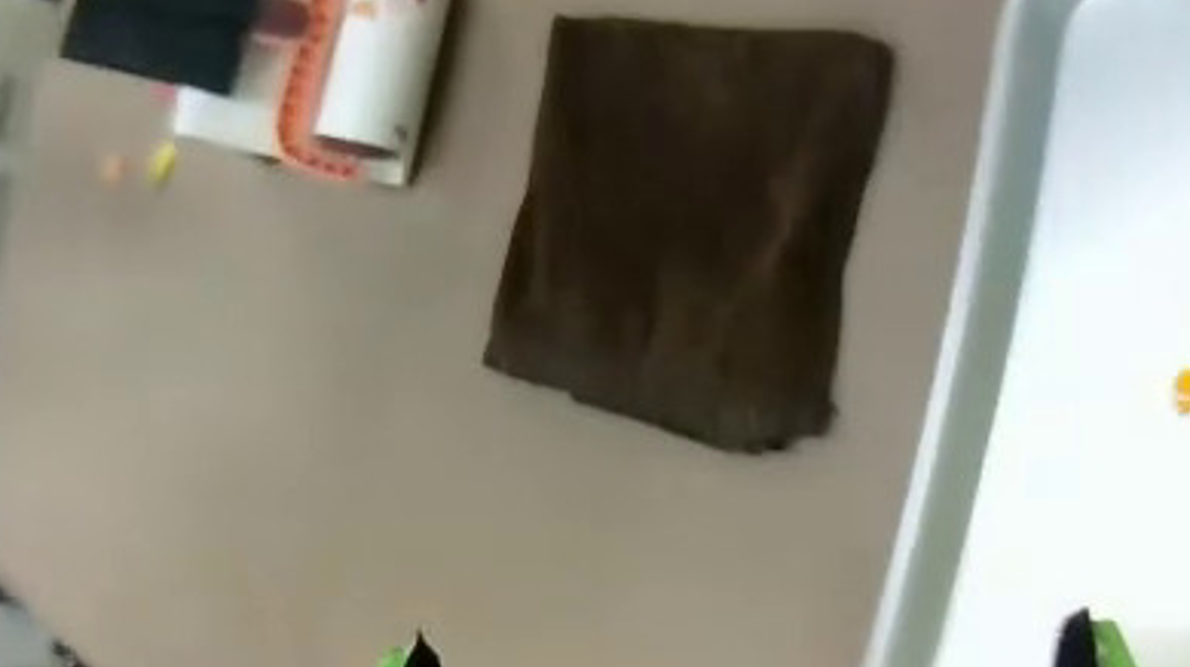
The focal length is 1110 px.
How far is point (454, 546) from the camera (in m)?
0.501
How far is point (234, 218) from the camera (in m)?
0.639
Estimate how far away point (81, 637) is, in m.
0.708
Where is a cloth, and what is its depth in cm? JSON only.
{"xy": [702, 163], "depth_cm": 43.1}
